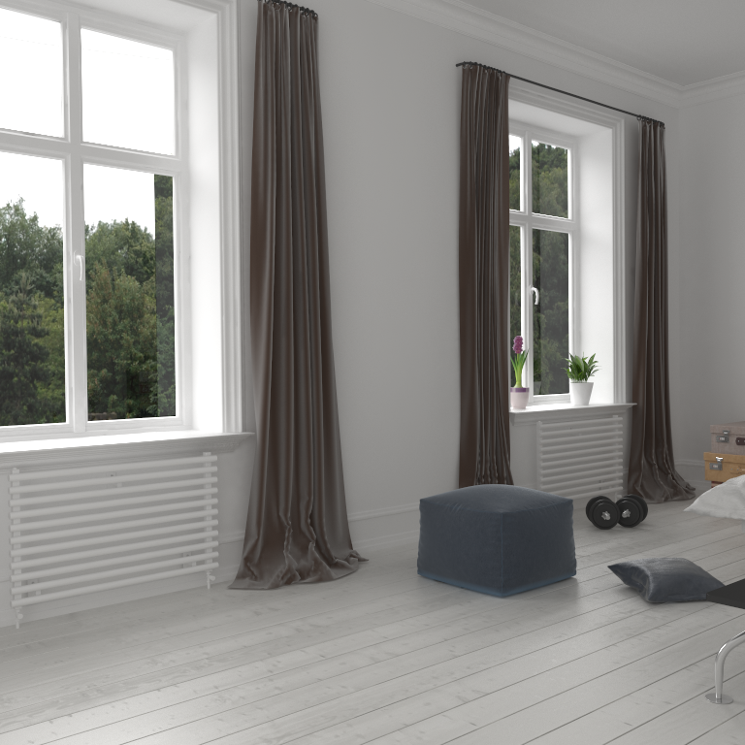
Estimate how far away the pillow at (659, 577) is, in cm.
368.5
